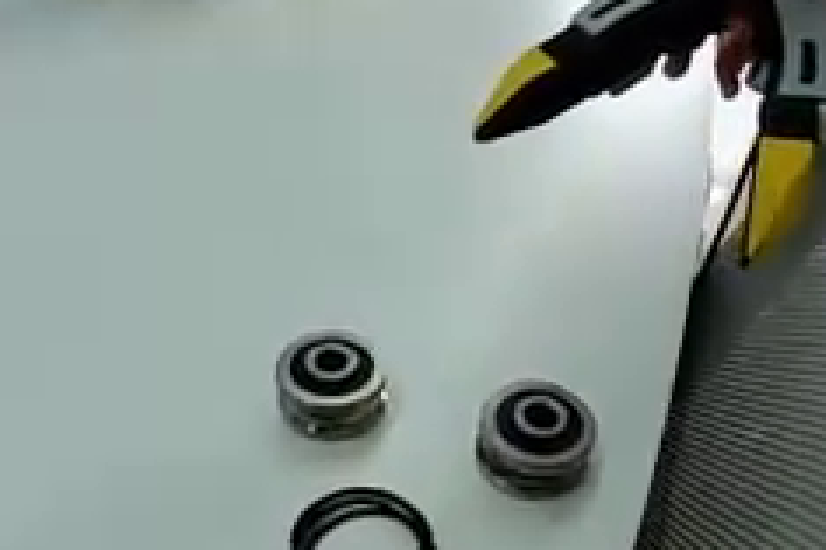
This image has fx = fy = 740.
For the wheel at (334, 380), is its width over 2 cm?
Yes.

